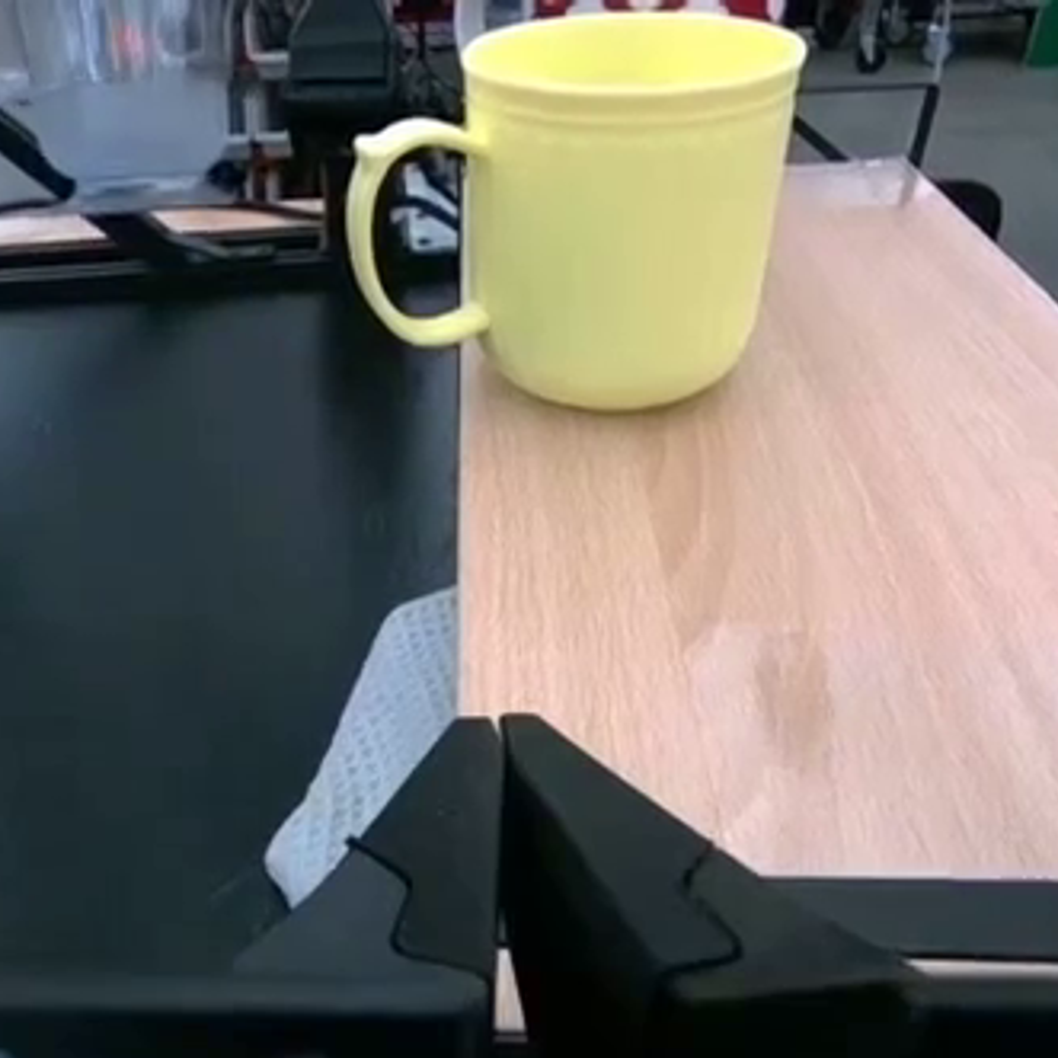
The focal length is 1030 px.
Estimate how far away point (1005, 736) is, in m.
0.193
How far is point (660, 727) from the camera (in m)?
0.201
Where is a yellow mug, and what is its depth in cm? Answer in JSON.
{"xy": [624, 132], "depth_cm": 23.8}
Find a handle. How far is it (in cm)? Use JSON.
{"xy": [420, 132], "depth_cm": 26.0}
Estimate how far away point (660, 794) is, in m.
0.187
